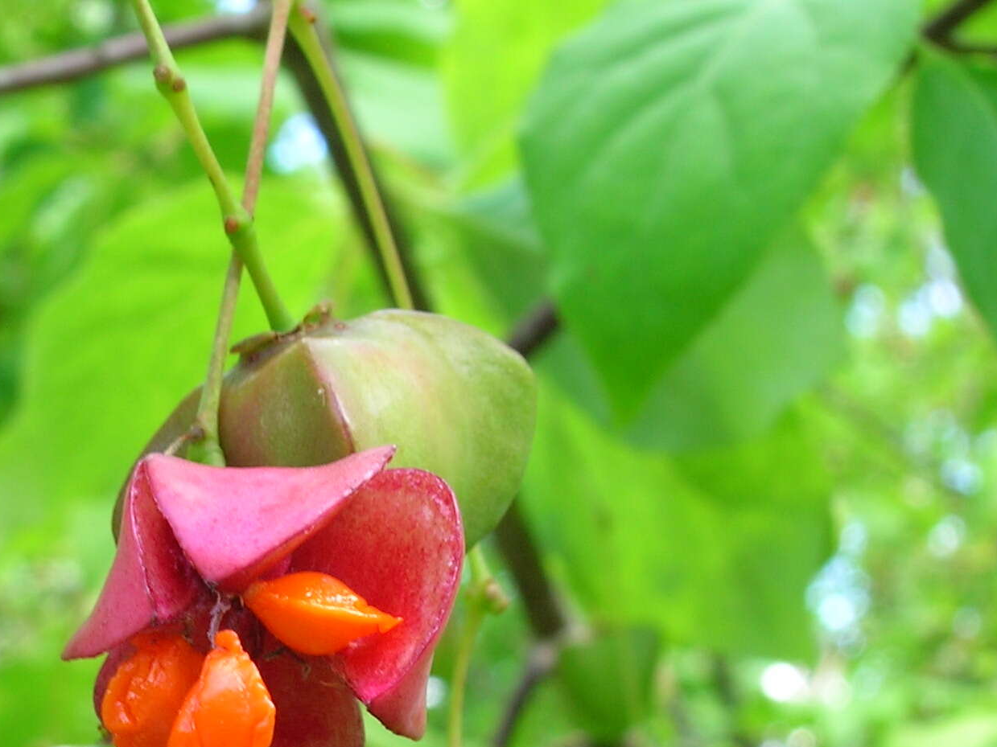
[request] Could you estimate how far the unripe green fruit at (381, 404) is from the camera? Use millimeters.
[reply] 80
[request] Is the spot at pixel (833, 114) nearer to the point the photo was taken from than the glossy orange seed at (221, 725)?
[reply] No
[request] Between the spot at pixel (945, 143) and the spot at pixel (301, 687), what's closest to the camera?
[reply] spot at pixel (301, 687)
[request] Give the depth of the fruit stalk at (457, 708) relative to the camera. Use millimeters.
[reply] 98
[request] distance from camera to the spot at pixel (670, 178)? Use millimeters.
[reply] 111
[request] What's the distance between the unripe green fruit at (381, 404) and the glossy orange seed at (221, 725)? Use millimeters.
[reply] 15
